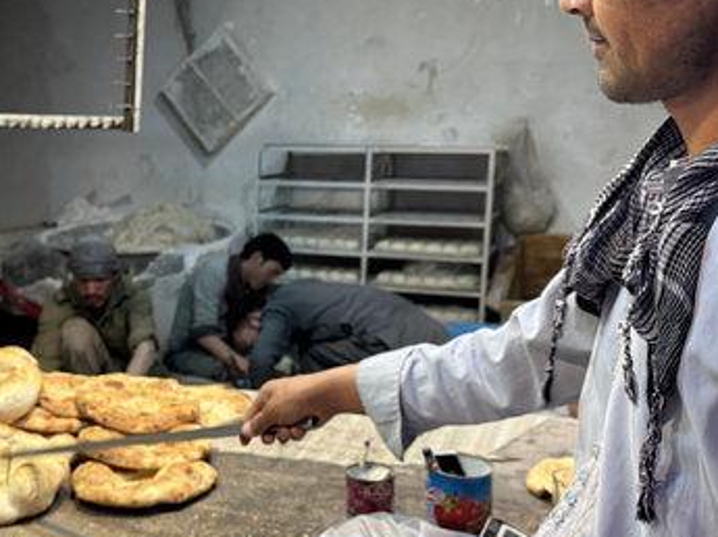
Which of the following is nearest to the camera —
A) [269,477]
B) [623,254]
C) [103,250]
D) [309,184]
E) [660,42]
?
[660,42]

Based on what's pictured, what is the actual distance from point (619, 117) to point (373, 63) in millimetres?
2403

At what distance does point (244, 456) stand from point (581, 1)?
2252 mm

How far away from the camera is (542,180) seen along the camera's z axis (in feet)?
28.9

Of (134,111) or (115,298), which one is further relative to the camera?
(115,298)

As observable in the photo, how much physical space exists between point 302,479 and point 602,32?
6.81 ft

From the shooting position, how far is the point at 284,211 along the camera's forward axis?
29.8 ft

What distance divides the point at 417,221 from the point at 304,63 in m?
2.25

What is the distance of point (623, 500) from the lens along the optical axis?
4.66 feet

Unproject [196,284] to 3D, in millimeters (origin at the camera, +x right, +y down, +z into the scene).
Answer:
(-1282, 123, 6777)

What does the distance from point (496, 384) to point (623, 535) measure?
0.68 m

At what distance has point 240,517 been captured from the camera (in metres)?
2.77

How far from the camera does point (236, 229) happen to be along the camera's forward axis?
928cm

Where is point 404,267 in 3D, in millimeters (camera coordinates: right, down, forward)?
(425, -7, 8751)

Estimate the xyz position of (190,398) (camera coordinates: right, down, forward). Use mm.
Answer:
(-669, 517, 3396)

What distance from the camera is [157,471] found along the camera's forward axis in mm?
2886

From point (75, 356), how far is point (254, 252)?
159cm

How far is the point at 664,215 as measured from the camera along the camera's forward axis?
52.0 inches

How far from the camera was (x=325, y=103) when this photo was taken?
926 centimetres

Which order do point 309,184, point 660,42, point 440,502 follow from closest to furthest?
point 660,42
point 440,502
point 309,184

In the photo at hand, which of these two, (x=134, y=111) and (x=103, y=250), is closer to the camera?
(x=134, y=111)

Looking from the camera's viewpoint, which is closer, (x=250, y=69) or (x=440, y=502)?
(x=440, y=502)

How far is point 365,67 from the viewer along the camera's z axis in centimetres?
914
